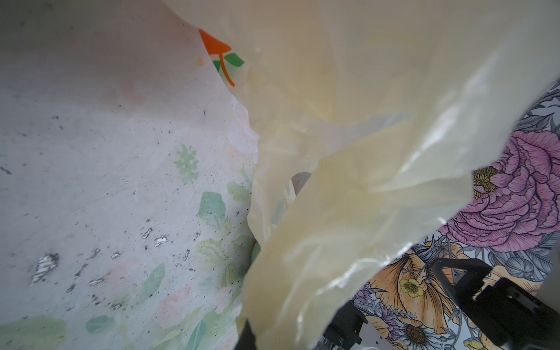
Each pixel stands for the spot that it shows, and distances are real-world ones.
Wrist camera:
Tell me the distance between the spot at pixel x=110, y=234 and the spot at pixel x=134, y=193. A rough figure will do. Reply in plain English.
Around 3 cm, point to point.
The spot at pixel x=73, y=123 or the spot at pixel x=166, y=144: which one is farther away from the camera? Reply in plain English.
The spot at pixel x=166, y=144 is more distant.
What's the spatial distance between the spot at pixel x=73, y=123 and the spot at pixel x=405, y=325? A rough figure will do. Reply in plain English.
My estimate is 98 cm.
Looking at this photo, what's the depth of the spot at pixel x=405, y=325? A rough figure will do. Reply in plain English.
That's 69 cm.
